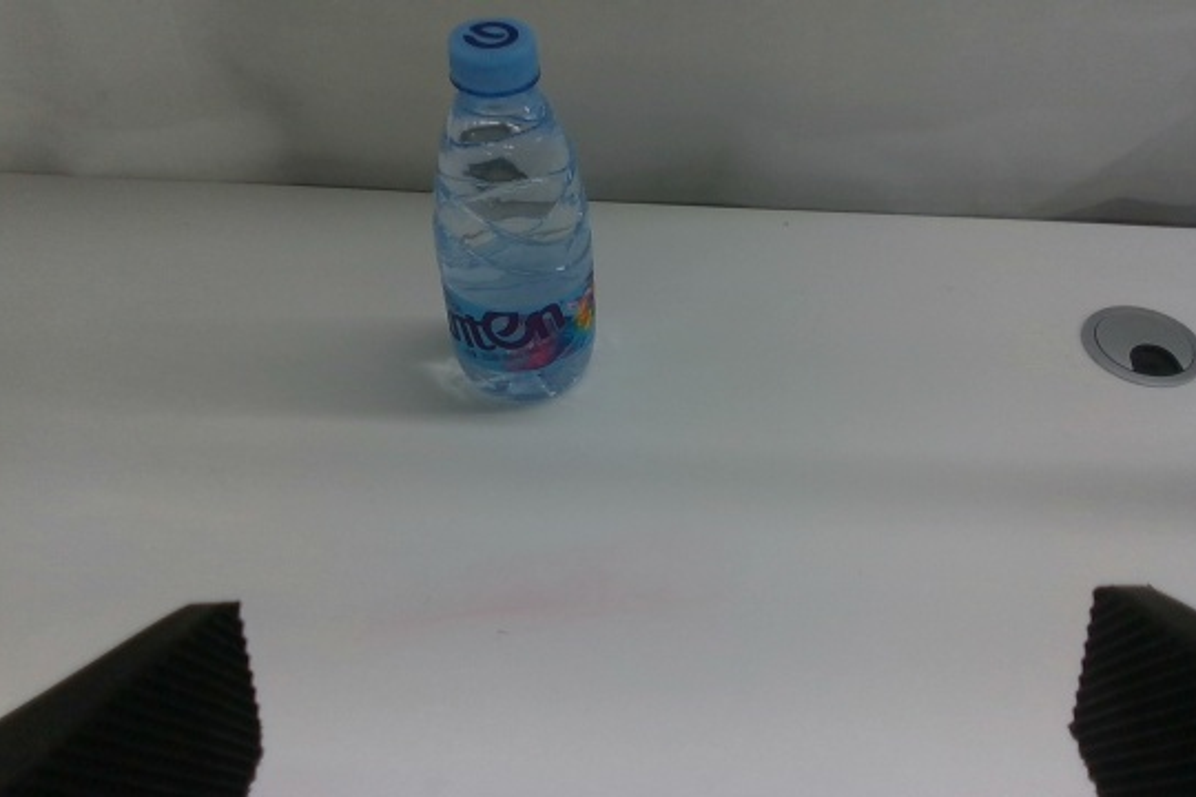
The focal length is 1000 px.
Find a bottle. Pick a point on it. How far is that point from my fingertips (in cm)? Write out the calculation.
Where the fingertips would meet: pixel (682, 674), depth ≈ 11.9 cm
Bottle: pixel (510, 195), depth ≈ 38.7 cm
Forward = object depth - fingertip depth = 38.7 - 11.9 = 26.8 cm
Right of the fingertips ≈ -5.0 cm
Down from the fingertips ≈ -11.3 cm
Distance = sqrt(forward^2 + right^2 + down^2) = sqrt(26.8^2 + (-5.0)^2 + (-11.3)^2) = 29.5 cm
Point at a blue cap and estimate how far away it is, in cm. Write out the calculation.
Pixel: (490, 43)
Edges: (450, 57), (537, 57)
Apparent span = 537 - 450 = 87 px
Real span ≈ 3.0 cm
Depth = focal length * real span / apparent span = 1000 * 3.0 / 87 = 34.5 cm
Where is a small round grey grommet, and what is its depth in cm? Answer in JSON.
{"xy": [1139, 342], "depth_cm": 48.5}
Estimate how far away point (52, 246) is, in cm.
53.9
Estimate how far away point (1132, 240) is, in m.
0.542
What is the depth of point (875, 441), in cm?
44.0
